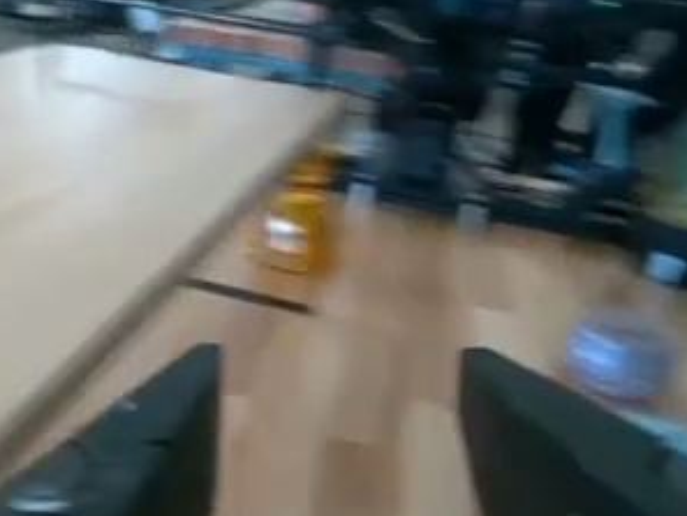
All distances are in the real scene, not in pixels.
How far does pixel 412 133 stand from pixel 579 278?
210 millimetres

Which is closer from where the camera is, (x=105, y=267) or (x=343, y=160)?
(x=105, y=267)

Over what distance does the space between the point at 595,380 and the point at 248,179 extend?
28.5 centimetres

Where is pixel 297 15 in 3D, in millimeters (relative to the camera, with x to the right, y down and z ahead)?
(-126, -641, 1978)

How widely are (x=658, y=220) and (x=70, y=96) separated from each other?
1.636 feet

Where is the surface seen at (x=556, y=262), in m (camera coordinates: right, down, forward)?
(0.185, 0.004, 0.678)

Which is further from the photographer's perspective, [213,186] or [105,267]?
[213,186]

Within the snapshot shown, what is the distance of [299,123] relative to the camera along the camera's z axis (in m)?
0.386

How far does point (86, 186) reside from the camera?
0.258m

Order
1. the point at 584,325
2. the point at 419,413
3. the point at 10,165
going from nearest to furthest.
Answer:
the point at 10,165 < the point at 419,413 < the point at 584,325

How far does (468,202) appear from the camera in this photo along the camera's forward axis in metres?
0.748

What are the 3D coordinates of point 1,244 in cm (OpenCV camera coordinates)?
(-9.7, -0.4, 20.4)

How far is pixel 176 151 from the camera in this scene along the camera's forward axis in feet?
1.025

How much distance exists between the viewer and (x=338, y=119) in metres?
0.437

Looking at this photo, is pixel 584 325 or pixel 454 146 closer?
pixel 584 325

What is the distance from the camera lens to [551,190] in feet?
2.547

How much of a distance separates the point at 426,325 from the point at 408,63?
284 mm

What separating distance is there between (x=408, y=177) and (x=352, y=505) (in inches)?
17.62

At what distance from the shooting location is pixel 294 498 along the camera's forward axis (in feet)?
1.133

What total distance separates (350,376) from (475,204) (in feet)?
1.131

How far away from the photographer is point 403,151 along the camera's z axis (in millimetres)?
743

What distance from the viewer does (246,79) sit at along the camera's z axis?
460mm

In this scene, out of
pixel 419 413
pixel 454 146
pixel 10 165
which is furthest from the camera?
pixel 454 146
